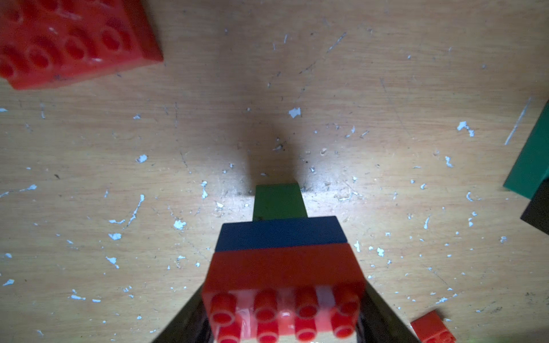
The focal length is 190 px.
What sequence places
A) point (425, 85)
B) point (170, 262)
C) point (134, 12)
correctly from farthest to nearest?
point (170, 262), point (425, 85), point (134, 12)

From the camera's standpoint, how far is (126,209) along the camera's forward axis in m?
0.136

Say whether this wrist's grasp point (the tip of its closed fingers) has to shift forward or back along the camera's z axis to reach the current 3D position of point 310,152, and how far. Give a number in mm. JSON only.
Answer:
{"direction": "forward", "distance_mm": 35}

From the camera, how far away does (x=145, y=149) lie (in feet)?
0.393

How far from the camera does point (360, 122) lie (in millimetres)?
124

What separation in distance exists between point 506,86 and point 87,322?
0.382 meters

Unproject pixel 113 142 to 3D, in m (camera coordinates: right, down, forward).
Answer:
(-0.102, -0.018, 0.117)

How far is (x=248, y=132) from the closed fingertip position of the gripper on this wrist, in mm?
82

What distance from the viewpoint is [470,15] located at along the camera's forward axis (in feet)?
0.338

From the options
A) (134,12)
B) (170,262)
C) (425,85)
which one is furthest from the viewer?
(170,262)

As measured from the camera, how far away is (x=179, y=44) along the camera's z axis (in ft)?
0.325

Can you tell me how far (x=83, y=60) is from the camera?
0.282ft

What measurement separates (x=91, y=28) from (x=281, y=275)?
126 mm

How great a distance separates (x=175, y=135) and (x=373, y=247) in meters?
0.178

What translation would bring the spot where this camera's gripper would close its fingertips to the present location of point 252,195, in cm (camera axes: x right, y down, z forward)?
(-2.0, -3.6, 4.4)

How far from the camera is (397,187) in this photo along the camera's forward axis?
0.148 m

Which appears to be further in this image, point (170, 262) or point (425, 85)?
point (170, 262)

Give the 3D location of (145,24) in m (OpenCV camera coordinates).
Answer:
(-0.065, -0.067, 0.092)

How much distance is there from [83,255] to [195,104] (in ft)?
0.488

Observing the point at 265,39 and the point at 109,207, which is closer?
the point at 265,39

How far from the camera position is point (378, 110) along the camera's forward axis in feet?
0.398

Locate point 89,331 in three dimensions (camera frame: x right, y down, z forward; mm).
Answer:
(-191, 146, 190)

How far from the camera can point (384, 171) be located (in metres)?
0.141

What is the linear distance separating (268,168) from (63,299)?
0.215 metres

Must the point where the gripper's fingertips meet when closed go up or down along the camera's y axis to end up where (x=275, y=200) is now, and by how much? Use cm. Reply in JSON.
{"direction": "up", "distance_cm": 3.5}

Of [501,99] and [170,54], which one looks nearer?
[170,54]
